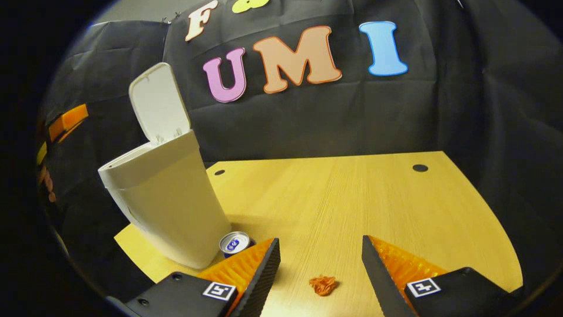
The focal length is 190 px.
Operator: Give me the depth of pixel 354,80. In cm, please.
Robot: It's about 67.6 centimeters away.
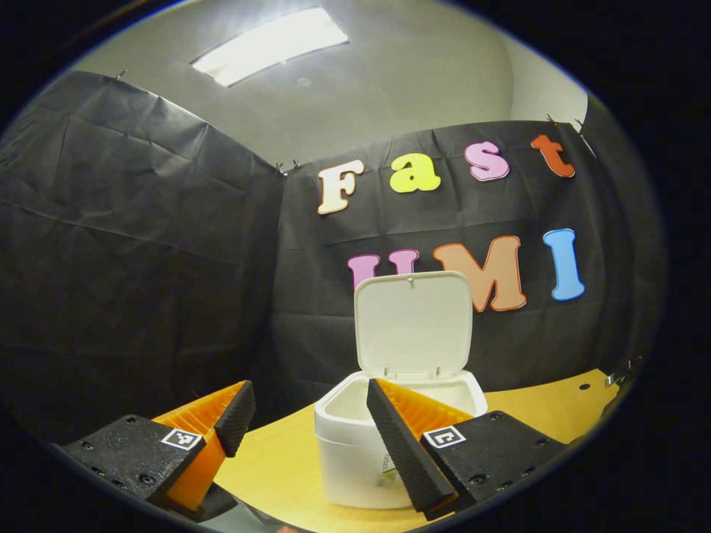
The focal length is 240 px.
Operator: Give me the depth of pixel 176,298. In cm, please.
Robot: It's about 55.5 centimeters away.
